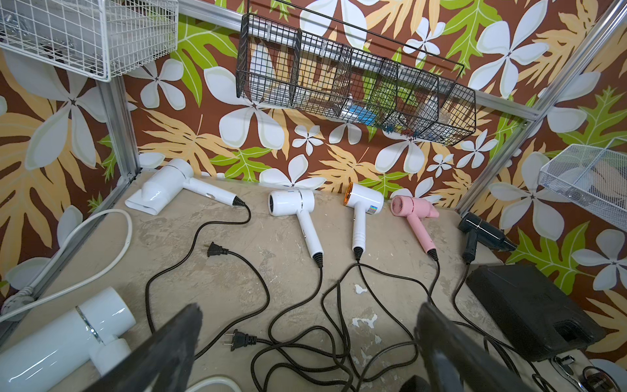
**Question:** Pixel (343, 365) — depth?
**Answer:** approx. 371 mm

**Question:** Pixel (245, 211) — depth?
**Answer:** approx. 591 mm

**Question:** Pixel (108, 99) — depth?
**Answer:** approx. 512 mm

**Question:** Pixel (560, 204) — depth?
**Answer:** approx. 645 mm

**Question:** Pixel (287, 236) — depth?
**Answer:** approx. 563 mm

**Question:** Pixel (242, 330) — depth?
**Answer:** approx. 380 mm

